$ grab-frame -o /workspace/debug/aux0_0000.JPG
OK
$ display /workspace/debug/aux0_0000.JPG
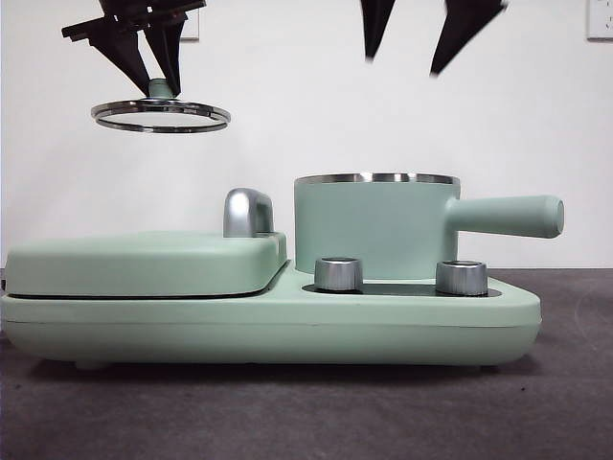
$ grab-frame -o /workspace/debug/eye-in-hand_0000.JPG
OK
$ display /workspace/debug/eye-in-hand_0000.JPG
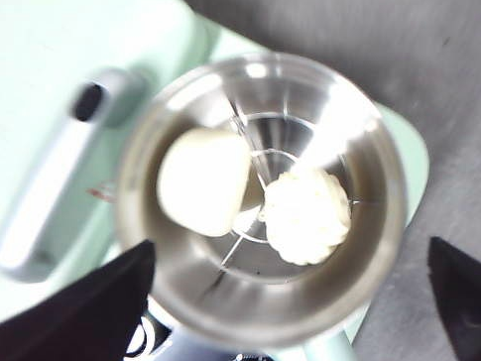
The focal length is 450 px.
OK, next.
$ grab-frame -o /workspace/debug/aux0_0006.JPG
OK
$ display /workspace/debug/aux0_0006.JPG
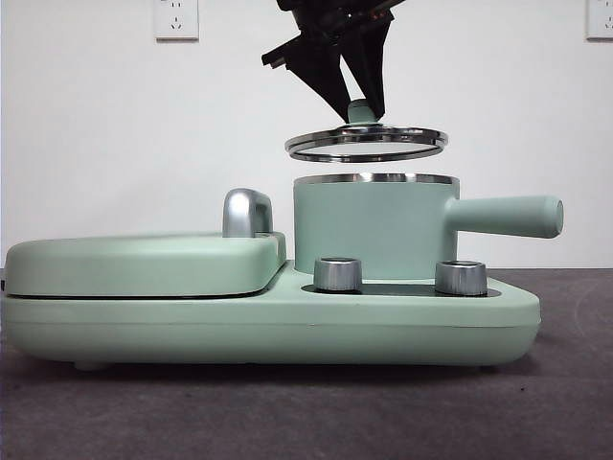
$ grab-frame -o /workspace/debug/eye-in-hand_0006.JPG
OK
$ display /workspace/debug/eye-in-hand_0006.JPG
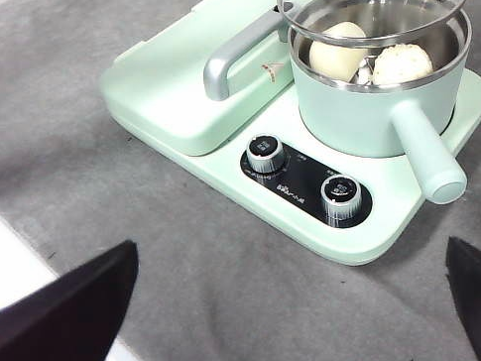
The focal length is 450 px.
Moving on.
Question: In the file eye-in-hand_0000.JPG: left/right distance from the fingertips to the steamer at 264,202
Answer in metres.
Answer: left 0.018 m

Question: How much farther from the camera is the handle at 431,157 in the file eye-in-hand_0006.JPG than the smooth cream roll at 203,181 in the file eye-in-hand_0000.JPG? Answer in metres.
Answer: 0.061 m

